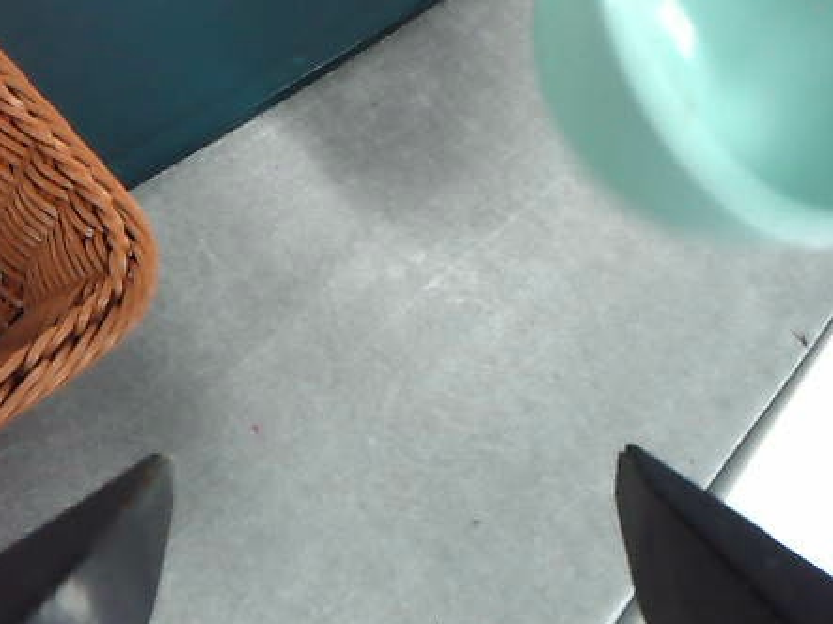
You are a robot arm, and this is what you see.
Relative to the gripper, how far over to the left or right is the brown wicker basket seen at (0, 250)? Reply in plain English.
For the fingers to line up with the brown wicker basket, the hand should shift 13.6 centimeters left.

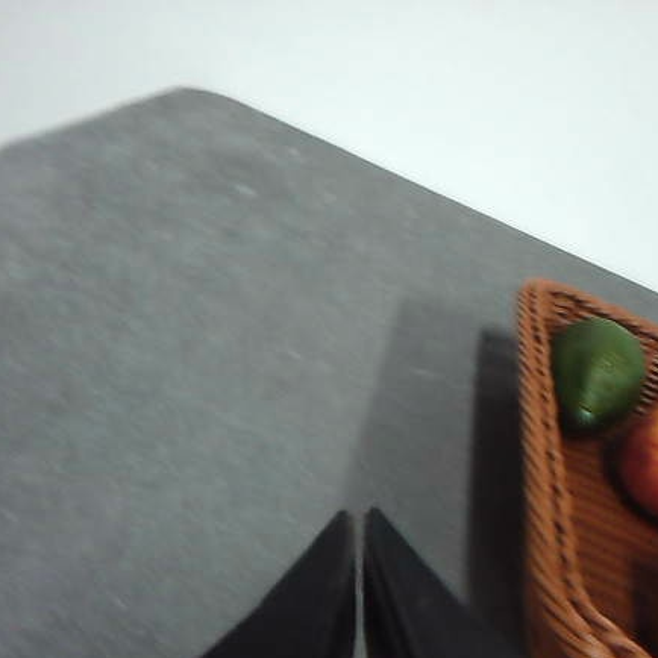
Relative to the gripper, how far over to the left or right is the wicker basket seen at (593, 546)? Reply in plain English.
For the fingers to line up with the wicker basket, the hand should shift 10.7 centimeters right.

